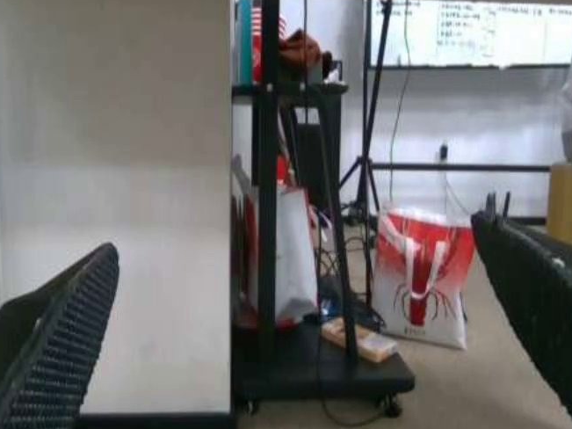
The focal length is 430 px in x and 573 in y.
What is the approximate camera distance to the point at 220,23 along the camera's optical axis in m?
0.774

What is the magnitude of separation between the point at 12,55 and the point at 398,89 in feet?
8.223

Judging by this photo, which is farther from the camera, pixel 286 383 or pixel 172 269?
pixel 286 383

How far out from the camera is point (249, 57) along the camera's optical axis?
972mm

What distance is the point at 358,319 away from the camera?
1247 mm

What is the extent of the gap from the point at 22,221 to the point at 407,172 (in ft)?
8.288

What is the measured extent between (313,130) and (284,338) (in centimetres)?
173.4

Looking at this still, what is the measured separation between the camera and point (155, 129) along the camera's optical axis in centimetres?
78.3

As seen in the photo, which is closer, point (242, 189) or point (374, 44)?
point (242, 189)

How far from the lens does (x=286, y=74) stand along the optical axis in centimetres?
95.7

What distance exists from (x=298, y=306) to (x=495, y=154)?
243.6 cm

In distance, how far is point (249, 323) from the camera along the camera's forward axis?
1157 millimetres

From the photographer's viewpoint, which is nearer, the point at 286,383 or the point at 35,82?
the point at 35,82

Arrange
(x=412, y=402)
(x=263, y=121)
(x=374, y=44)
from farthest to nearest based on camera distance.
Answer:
(x=374, y=44) → (x=412, y=402) → (x=263, y=121)

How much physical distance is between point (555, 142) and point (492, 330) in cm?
208.2

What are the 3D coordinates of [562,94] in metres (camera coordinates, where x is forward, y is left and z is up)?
(1.970, -1.231, 0.402)

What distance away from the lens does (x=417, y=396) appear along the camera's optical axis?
1.086 m

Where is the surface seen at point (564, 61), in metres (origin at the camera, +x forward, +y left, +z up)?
(2.712, -1.706, 0.704)

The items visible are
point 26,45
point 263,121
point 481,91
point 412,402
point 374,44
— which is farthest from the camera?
point 481,91

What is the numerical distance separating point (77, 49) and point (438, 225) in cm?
105.3

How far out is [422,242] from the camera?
132.4cm

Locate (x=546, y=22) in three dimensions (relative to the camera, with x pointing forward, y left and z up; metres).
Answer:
(2.658, -1.572, 0.871)

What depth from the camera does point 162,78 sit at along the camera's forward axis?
0.773m
